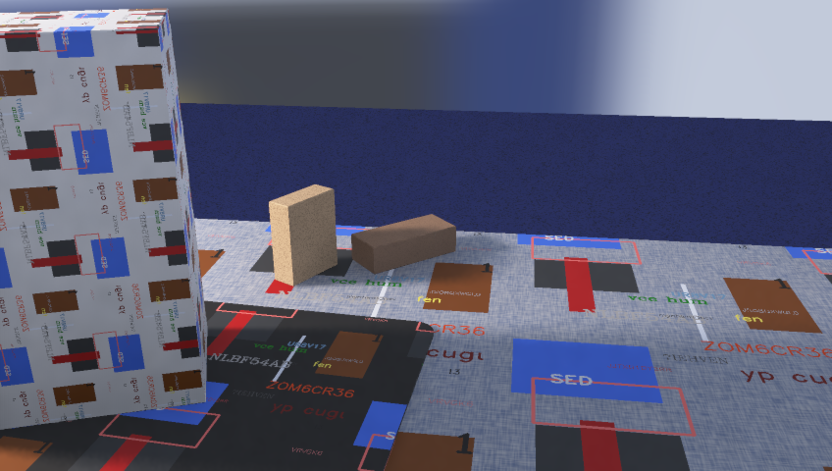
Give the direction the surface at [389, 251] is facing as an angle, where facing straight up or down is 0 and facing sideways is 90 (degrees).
around 90 degrees
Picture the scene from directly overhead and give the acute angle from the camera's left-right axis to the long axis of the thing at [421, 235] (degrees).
around 34 degrees
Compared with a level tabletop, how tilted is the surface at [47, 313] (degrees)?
around 90 degrees
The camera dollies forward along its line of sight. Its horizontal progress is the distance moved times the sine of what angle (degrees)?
around 67 degrees
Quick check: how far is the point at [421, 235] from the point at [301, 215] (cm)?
around 11.9 cm
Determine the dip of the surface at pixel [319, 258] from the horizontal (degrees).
around 90 degrees
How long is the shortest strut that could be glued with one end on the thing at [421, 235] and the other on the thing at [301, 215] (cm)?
around 1.7 cm
